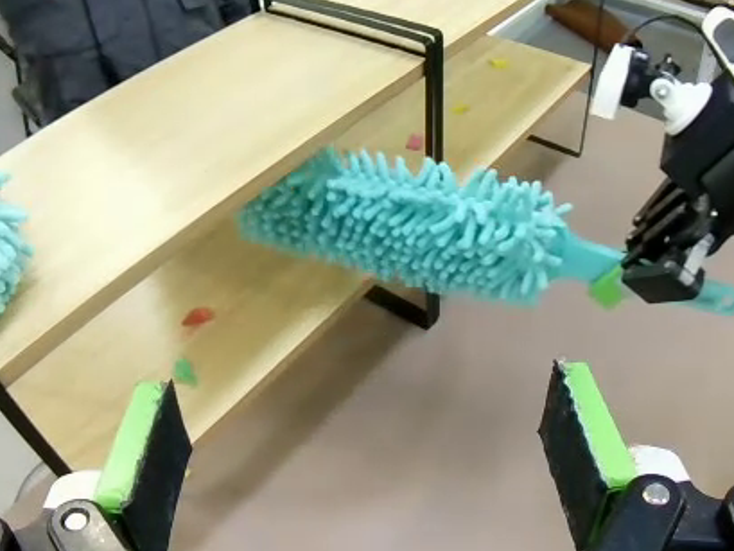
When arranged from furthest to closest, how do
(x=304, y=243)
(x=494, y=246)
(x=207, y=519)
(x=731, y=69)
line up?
(x=207, y=519) → (x=304, y=243) → (x=494, y=246) → (x=731, y=69)

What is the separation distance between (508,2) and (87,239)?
446 mm

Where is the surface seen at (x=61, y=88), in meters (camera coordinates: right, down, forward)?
(-0.434, -0.259, 0.827)

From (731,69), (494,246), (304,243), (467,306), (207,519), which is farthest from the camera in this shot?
(467,306)

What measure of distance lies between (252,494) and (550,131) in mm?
718

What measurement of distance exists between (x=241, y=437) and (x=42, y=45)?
585 mm

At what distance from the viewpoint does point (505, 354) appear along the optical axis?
71.2 cm

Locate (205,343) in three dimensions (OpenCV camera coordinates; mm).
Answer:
(-137, 59, 540)

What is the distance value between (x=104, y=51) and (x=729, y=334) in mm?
895

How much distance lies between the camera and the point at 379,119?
2.527 ft

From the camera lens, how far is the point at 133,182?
40.6 centimetres

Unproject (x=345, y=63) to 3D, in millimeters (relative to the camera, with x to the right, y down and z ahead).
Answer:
(-17, -167, 496)

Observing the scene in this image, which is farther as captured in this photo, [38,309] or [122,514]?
[38,309]

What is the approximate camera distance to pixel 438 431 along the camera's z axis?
0.651 metres

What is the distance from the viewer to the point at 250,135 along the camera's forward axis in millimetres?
432

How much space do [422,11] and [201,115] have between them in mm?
243

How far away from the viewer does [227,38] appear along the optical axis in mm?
544

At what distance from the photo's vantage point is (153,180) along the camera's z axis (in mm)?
405

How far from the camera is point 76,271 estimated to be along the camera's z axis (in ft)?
1.151

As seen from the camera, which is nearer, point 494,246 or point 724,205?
point 724,205

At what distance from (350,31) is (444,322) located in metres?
0.357

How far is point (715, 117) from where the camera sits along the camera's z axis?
325 millimetres

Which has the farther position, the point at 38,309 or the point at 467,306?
the point at 467,306
